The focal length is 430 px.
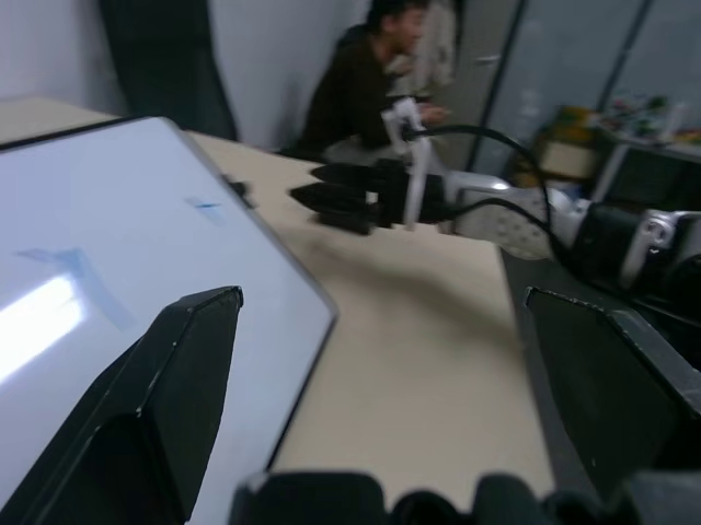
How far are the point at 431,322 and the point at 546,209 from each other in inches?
5.19

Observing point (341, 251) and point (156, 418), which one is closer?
point (156, 418)

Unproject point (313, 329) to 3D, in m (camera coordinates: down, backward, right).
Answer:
(0.046, -0.309, -0.026)

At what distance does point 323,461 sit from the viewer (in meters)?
0.236

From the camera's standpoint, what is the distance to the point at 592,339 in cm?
7.9

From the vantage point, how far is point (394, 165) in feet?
1.238

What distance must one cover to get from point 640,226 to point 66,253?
36.0 cm

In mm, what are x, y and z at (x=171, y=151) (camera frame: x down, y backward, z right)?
(-75, -281, -117)

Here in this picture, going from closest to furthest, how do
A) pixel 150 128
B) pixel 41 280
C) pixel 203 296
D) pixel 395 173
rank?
pixel 203 296, pixel 41 280, pixel 150 128, pixel 395 173

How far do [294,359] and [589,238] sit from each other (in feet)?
0.781

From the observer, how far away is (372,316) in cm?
36.6

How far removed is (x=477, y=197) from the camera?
364 mm

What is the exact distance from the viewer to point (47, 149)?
20.3 centimetres

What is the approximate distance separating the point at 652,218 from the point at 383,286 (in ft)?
0.725

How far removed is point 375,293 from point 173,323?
1.083 feet

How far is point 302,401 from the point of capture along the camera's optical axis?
26.6 cm

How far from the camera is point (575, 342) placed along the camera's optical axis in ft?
0.276

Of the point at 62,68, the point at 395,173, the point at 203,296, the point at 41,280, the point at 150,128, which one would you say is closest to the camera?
the point at 203,296

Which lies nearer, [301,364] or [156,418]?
[156,418]

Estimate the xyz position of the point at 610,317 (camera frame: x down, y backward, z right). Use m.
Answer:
(0.009, -0.076, 0.046)

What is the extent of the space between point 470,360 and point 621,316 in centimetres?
28.4

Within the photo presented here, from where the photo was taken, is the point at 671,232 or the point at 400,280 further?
the point at 400,280

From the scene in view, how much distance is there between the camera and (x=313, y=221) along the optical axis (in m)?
0.510
